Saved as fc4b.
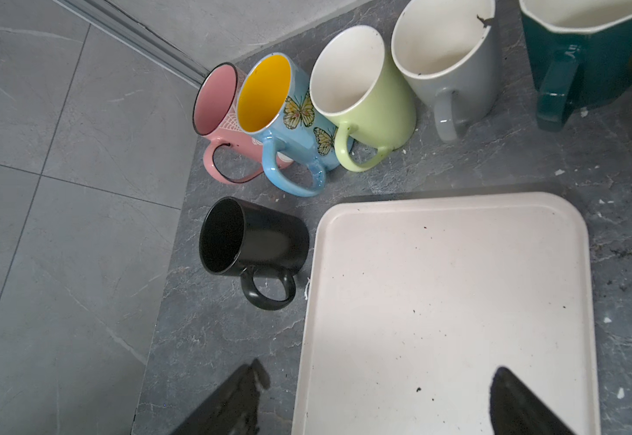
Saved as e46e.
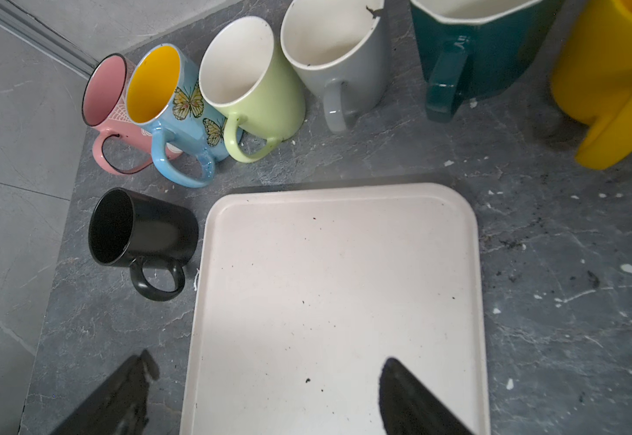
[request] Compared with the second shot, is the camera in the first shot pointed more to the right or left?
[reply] left
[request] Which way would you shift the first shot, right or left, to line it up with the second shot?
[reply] left
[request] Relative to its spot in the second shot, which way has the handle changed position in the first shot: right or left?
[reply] right
